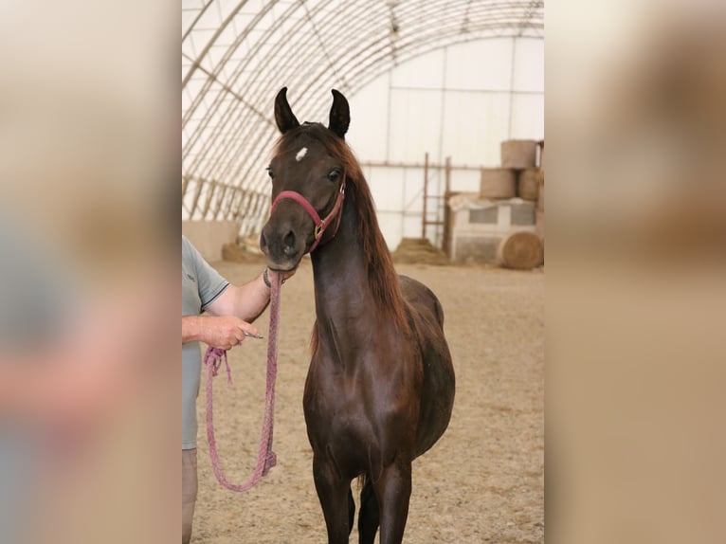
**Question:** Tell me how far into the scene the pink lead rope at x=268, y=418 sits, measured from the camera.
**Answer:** 11.1 feet.

